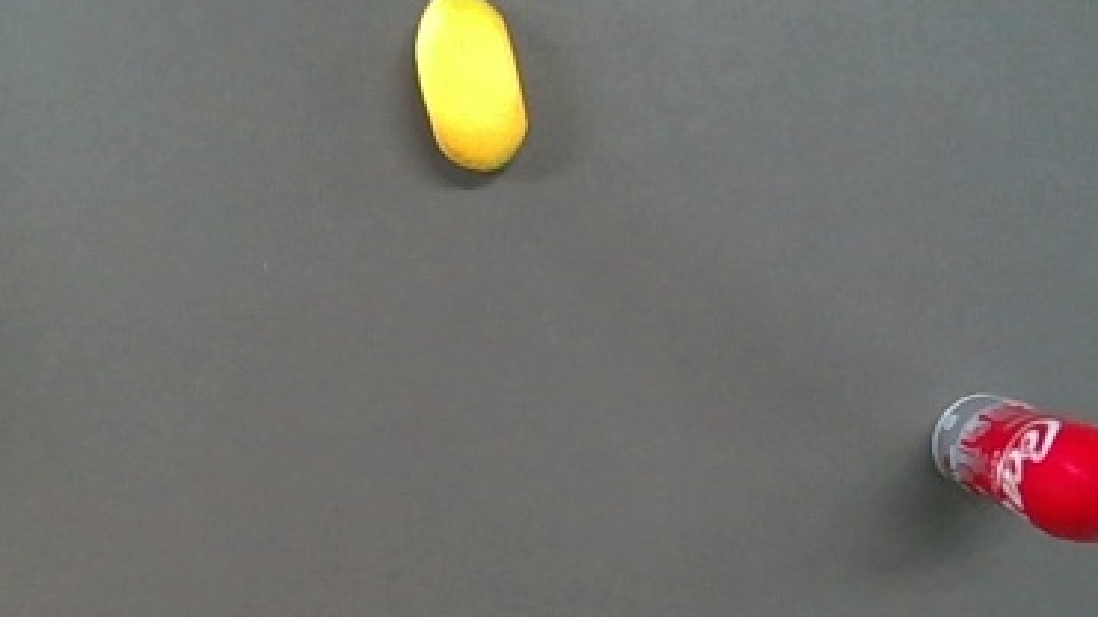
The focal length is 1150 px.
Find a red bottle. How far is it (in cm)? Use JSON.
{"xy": [1066, 476], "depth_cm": 47.5}
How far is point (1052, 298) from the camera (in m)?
0.592
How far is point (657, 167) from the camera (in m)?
0.581
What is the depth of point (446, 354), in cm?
59.9
